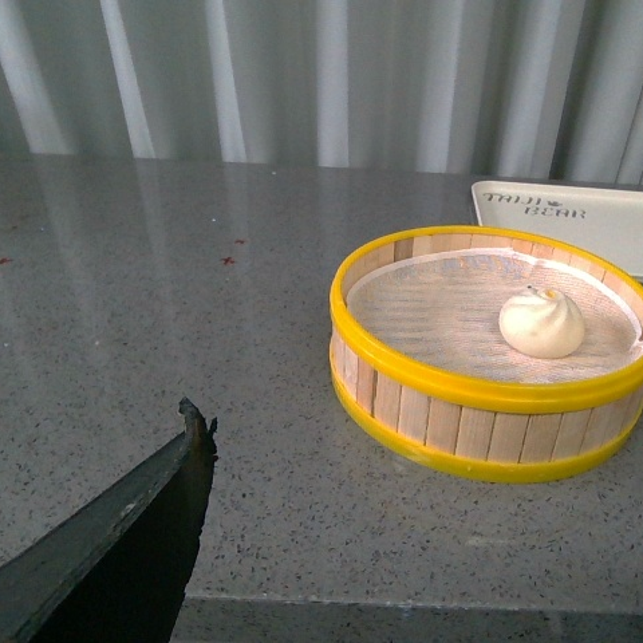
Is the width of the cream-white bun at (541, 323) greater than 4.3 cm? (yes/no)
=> yes
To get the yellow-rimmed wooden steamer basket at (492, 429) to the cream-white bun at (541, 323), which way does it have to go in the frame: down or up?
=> up
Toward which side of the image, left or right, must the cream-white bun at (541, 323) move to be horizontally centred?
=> left
